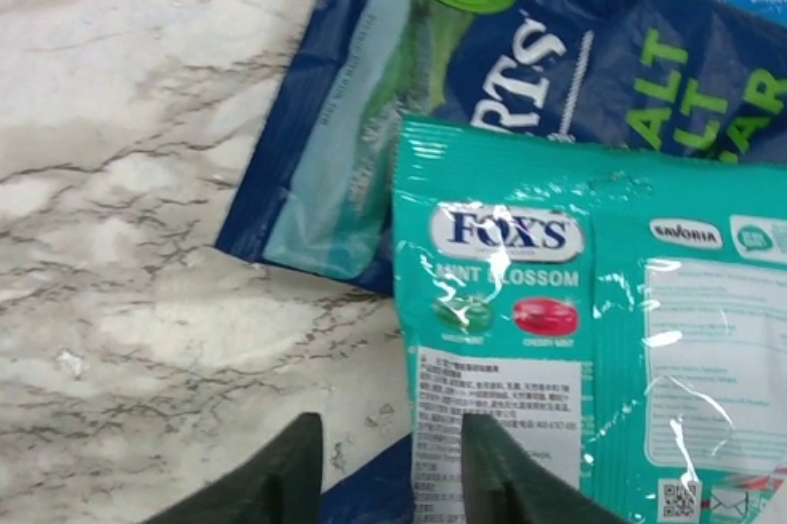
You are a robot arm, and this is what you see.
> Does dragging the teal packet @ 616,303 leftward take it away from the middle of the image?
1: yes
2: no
2
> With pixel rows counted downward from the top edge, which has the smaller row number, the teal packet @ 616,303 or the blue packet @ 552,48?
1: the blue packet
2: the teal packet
1
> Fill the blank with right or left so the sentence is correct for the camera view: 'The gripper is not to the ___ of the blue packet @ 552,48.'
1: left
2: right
2
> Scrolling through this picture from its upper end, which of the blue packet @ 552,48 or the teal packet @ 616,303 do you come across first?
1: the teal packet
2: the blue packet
2
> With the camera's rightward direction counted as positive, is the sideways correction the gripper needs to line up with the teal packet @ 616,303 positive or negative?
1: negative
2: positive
2
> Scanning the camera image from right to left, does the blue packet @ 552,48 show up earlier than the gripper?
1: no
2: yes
2
